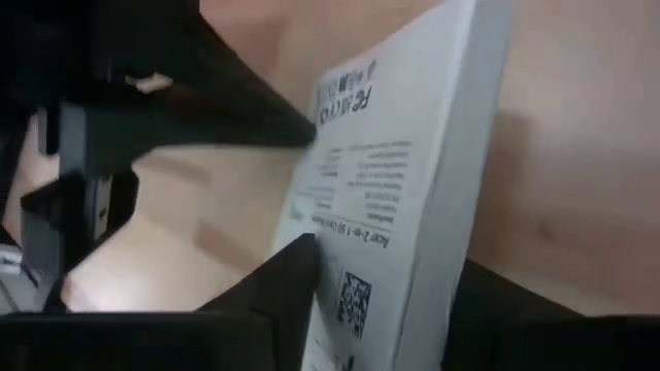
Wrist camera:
Is the spot at pixel (636, 122) more in the foreground than the spot at pixel (91, 224)? Reply YES or NO.
YES
What's the distance to the spot at pixel (79, 127) from the camera position in millimeters? Roughly is fine. Number only.
109
The spot at pixel (96, 238) and the spot at pixel (483, 253): distance in millimeters? Roughly is fine. Number only.
175
Depth of the spot at pixel (96, 238) from the viewer in millimeters? Roughly is fine. Number only.
164
Which is farther away in this picture, the spot at pixel (461, 356) or the spot at pixel (483, 253)?
spot at pixel (483, 253)
depth of the spot at pixel (528, 20)
I need it in millimeters. Roughly is fine. Number only.
107
Roughly how far is the spot at pixel (461, 356) from the spot at pixel (636, 122) in the actual scene in millimeters? Roughly is fine. Number only.
77
